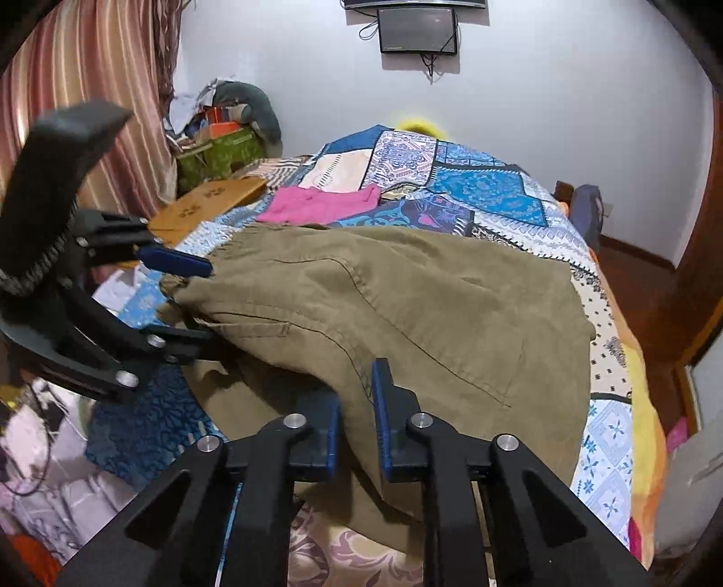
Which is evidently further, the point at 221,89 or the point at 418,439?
the point at 221,89

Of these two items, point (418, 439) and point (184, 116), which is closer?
point (418, 439)

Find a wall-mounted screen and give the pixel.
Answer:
(417, 30)

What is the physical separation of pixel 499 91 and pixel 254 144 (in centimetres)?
148.3

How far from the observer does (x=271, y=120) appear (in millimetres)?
1429

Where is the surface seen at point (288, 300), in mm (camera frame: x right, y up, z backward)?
(-31, 0, -130)

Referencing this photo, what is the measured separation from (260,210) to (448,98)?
121.0 cm

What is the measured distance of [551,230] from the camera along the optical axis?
38.2 centimetres

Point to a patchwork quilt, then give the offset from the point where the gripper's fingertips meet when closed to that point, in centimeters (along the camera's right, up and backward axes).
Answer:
(488,190), offset (28.0, 26.6, -37.3)

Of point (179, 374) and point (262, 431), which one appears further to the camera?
point (179, 374)

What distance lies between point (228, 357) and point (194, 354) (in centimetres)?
2.8

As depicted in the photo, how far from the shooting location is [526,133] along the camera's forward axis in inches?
42.68

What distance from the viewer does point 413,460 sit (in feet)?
0.215

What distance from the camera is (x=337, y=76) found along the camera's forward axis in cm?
120.6

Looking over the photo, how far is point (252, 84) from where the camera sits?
132.8cm

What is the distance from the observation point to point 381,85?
1.184m

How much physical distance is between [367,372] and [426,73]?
1580 mm

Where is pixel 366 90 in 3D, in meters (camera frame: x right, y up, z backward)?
(0.070, 1.162, -1.226)

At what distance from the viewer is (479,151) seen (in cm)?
66.4
